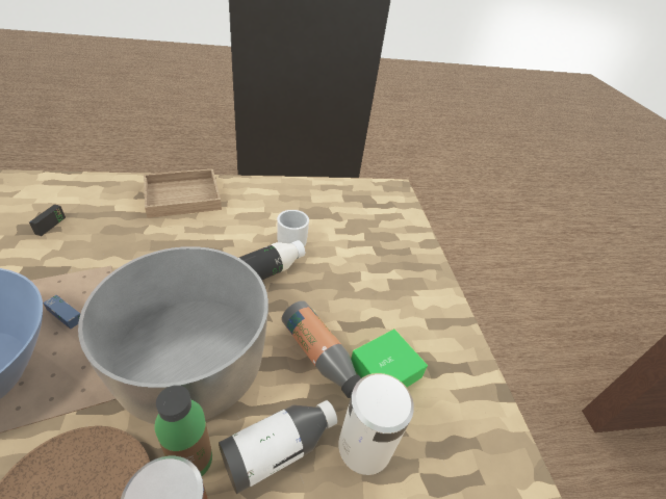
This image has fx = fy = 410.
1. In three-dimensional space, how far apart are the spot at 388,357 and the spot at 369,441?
Around 16 cm.
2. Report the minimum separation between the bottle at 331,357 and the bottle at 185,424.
Around 16 cm.
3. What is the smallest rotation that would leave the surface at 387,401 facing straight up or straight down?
Around 0°.
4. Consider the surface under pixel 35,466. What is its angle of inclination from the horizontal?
Around 26°.
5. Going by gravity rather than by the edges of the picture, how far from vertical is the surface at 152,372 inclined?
Around 90°.
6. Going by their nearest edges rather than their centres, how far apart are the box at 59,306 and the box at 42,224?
Around 17 cm.
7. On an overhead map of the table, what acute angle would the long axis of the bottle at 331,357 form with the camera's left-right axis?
Around 54°.
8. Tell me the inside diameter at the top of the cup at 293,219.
Around 5 cm.
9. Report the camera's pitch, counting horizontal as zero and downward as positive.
Around 42°.
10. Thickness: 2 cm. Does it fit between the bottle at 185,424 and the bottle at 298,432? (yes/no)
No.
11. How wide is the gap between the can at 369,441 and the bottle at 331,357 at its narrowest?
Around 3 cm.
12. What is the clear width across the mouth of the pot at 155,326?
Around 21 cm.
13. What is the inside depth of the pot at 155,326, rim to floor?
Around 10 cm.
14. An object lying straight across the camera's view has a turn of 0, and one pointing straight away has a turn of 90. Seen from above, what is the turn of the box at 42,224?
Around 75°.
